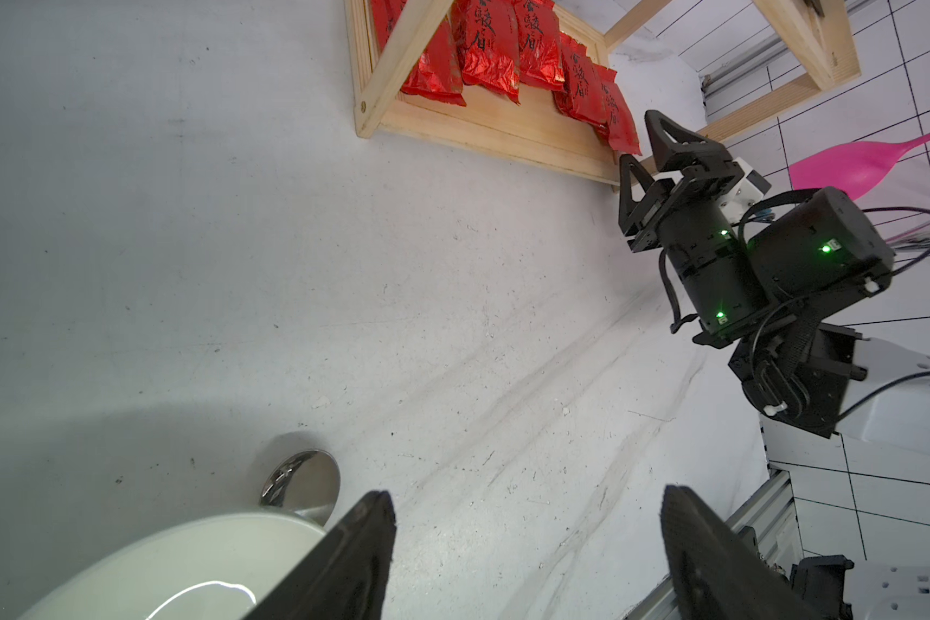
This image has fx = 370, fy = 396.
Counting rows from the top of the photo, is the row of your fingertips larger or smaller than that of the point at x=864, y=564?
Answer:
smaller
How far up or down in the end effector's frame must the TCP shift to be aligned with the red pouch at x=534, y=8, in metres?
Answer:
up by 0.156
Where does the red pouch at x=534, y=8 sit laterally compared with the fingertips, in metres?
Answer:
right by 0.016
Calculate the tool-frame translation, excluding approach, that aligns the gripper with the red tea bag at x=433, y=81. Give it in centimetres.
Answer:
left by 5.9 and up by 9.8
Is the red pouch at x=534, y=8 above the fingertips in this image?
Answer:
yes
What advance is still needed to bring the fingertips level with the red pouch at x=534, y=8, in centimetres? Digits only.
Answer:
34.0
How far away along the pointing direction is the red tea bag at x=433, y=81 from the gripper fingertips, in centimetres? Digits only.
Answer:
23.1
